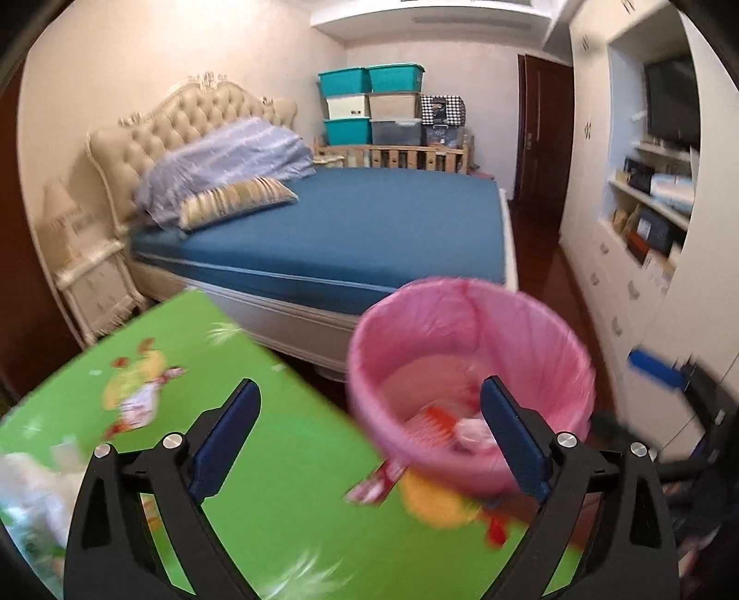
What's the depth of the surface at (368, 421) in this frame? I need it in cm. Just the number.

20.8

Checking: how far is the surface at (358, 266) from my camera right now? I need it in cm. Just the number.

73.9

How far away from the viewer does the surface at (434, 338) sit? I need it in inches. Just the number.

14.9

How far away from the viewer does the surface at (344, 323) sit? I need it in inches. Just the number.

32.5

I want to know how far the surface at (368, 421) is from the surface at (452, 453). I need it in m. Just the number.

0.070

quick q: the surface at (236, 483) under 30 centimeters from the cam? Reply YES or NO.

YES

